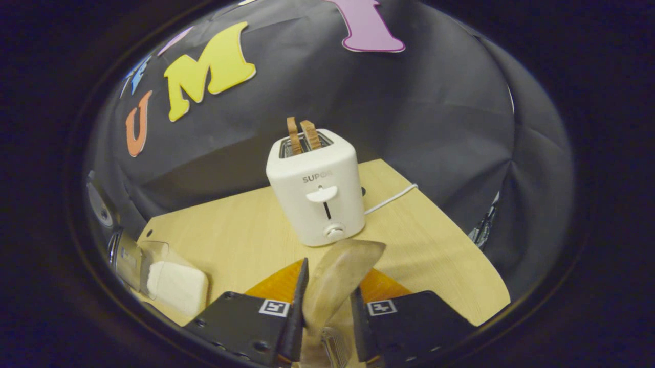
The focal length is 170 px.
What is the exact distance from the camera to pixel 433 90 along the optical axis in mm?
276

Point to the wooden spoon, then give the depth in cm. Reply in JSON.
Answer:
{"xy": [339, 273], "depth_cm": 7.4}

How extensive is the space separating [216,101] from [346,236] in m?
0.473

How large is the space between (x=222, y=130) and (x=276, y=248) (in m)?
0.362

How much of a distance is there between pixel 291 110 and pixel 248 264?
1.241 feet

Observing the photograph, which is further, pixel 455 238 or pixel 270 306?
pixel 455 238

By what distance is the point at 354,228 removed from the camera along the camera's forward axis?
0.260 m

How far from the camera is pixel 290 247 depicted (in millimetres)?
285

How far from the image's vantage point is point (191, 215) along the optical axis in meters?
0.451

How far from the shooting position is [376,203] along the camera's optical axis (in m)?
0.332

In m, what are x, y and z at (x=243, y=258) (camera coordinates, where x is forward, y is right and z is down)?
(0.277, -0.153, 0.127)

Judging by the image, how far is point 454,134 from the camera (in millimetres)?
344

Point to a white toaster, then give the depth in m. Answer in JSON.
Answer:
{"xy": [317, 193], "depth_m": 0.205}

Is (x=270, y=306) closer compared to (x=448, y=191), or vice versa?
(x=270, y=306)

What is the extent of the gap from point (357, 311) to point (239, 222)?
14.91 inches

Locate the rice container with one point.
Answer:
(171,278)

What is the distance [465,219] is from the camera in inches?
17.40

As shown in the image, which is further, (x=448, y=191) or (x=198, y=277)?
(x=448, y=191)

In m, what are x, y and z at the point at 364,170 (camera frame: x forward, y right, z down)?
(0.454, 0.112, -0.090)

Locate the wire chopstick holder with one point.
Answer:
(333, 348)

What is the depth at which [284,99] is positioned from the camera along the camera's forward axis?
12.31 inches
